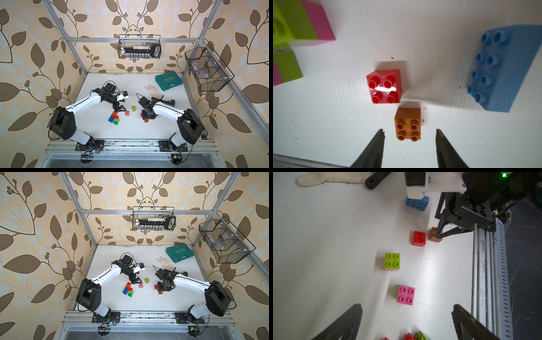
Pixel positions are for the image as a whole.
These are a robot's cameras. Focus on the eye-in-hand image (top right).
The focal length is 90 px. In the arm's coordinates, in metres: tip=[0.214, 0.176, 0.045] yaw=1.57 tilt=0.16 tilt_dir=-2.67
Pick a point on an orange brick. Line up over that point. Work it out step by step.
Orange brick: at (407, 123)
Where the gripper would land: (410, 126)
Gap right in the picture ~ -0.004 m
Gap up in the picture ~ 0.001 m
Picture right, in the arm's axes = (cos(yaw), sin(yaw)) = (cos(1.57), sin(1.57)) = (0.001, 1.000)
Picture up, in the arm's axes = (-sin(yaw), cos(yaw)) = (-1.000, 0.001)
Move = gap right * picture right + gap up * picture up = -0.004 * (0.001, 1.000) + 0.001 * (-1.000, 0.001) = (-0.001, -0.004) m
Goal = tip + move = (0.214, 0.176) + (-0.001, -0.004) = (0.213, 0.172) m
Length of the move = sqrt((-0.001)**2 + (-0.004)**2) = 0.004 m
Lined up before the move (within 0.02 m)? 0.004 < 0.02, so yes
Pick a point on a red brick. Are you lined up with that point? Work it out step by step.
Red brick: at (385, 86)
Where the gripper would land: (410, 126)
Gap right in the picture ~ -0.026 m
Gap up in the picture ~ 0.046 m
Picture right, in the arm's axes = (cos(yaw), sin(yaw)) = (cos(1.57), sin(1.57)) = (0.001, 1.000)
Picture up, in the arm's axes = (-sin(yaw), cos(yaw)) = (-1.000, 0.001)
Move = gap right * picture right + gap up * picture up = -0.026 * (0.001, 1.000) + 0.046 * (-1.000, 0.001) = (-0.046, -0.026) m
Goal = tip + move = (0.214, 0.176) + (-0.046, -0.026) = (0.168, 0.150) m
Length of the move = sqrt((-0.046)**2 + (-0.026)**2) = 0.053 m
Lined up (within 0.02 m)? 0.053 >= 0.02, so no
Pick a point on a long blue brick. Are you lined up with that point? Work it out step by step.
Long blue brick: at (504, 68)
Where the gripper would land: (410, 126)
Gap right in the picture ~ 0.072 m
Gap up in the picture ~ 0.065 m
Picture right, in the arm's axes = (cos(yaw), sin(yaw)) = (cos(1.57), sin(1.57)) = (0.001, 1.000)
Picture up, in the arm's axes = (-sin(yaw), cos(yaw)) = (-1.000, 0.001)
Move = gap right * picture right + gap up * picture up = 0.072 * (0.001, 1.000) + 0.065 * (-1.000, 0.001) = (-0.065, 0.072) m
Goal = tip + move = (0.214, 0.176) + (-0.065, 0.072) = (0.149, 0.248) m
Length of the move = sqrt((-0.065)**2 + 0.072**2) = 0.097 m
Lined up (within 0.02 m)? 0.097 >= 0.02, so no
